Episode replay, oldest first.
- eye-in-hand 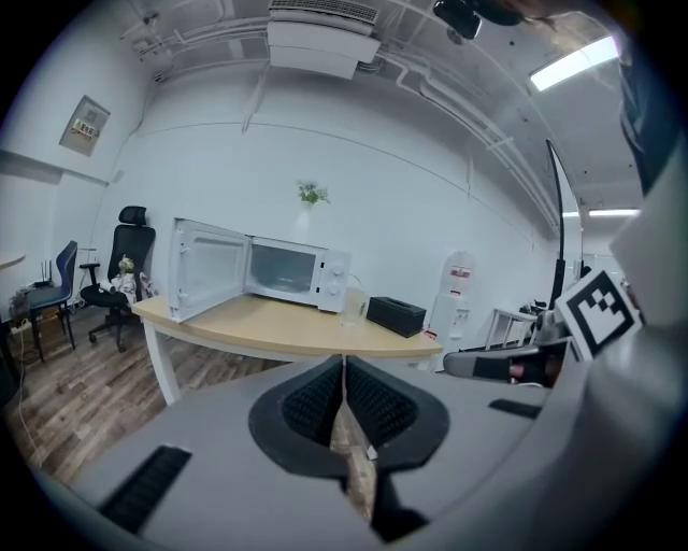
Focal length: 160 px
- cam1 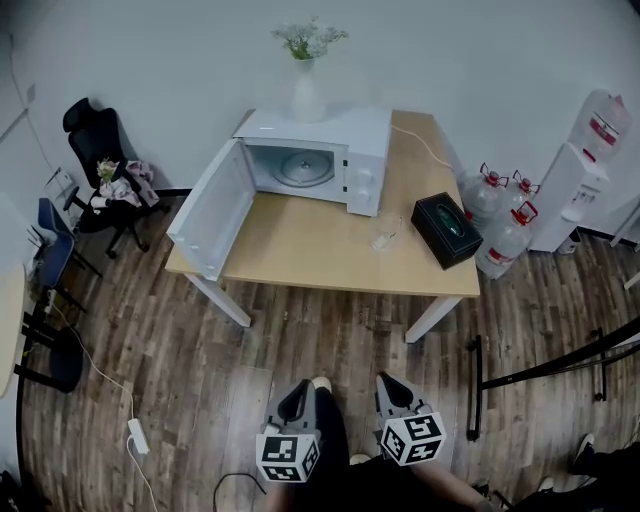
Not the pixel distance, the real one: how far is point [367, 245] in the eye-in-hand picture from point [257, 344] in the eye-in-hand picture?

1.29 m

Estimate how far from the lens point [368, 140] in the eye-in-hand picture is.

1.38 m

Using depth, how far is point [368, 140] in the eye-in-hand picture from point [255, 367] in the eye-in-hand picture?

2.39 m

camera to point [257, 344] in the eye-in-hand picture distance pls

0.36 m

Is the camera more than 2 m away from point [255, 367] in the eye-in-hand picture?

no

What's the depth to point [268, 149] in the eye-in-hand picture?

1.19 m

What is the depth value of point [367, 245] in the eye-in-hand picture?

1.48 m

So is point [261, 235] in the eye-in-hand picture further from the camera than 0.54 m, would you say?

yes

